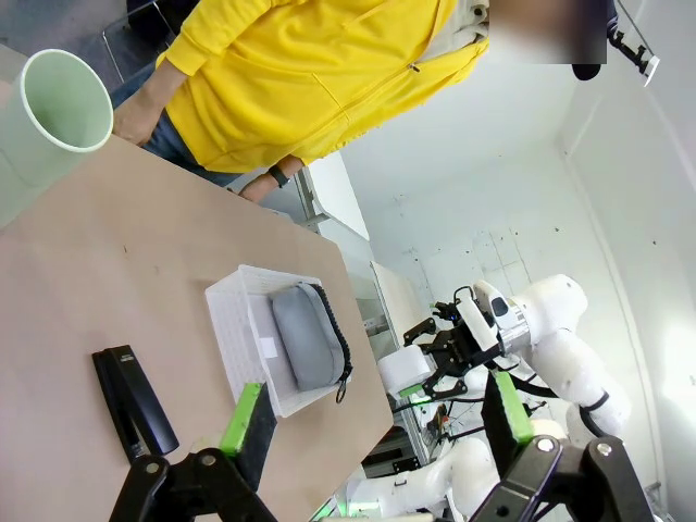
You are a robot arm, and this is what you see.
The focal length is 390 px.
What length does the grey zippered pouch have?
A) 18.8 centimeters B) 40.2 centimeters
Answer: A)
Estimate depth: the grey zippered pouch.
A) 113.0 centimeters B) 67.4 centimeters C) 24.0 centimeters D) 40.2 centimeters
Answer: B)
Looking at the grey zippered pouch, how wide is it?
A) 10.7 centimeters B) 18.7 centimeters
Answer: A)
